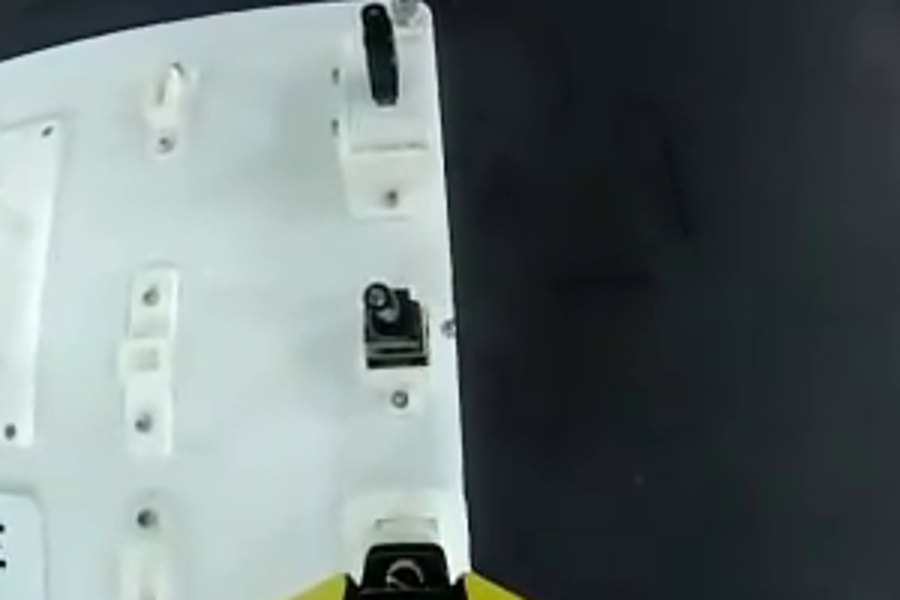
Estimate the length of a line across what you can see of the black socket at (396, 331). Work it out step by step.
Physical size ≈ 2.1 cm
Opposite edges: (396, 289), (396, 367)
Apparent size = 367 - 289 = 78 px
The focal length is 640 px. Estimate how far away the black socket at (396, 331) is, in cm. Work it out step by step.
Distance from the camera = focal length · physical size / apparent size = 640 · 2.1 / 78 = 17.2 cm
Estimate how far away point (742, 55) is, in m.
0.223
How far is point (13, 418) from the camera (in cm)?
17.4
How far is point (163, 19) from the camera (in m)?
0.221
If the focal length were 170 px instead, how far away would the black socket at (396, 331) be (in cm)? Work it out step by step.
Distance from the camera = focal length · physical size / apparent size = 170 · 2.1 / 78 = 4.6 cm
